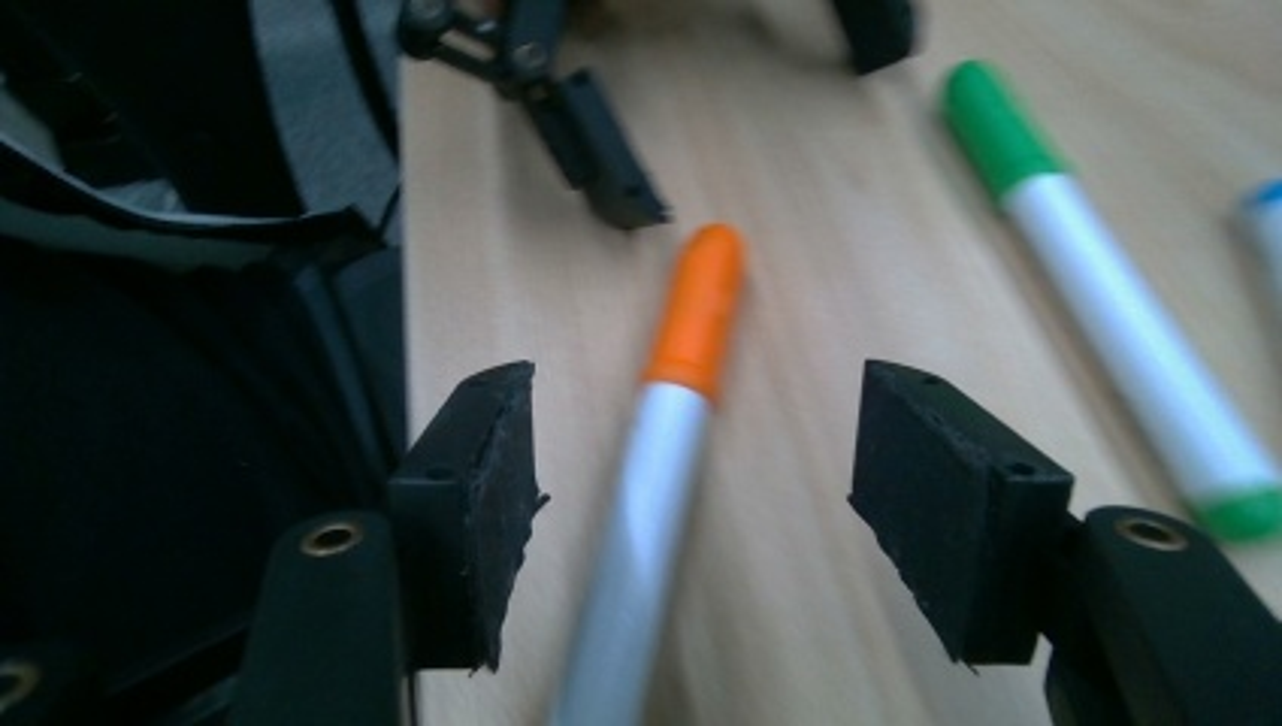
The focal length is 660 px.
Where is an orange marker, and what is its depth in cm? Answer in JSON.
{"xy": [696, 310], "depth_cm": 14.3}
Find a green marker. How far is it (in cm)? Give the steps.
Position in the image: (1090, 273)
Opposite edges: (1081, 323), (1144, 281)
Span in pixels = √((1144 − 1081)² + (323 − 281)²) = 76 px
Real span ≈ 1.6 cm
Depth = focal length × real span ÷ span in pixels = 660 × 1.6 ÷ 76 = 13.9 cm
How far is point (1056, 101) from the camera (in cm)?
19.1
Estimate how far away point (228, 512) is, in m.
0.165
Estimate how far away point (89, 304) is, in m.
0.193
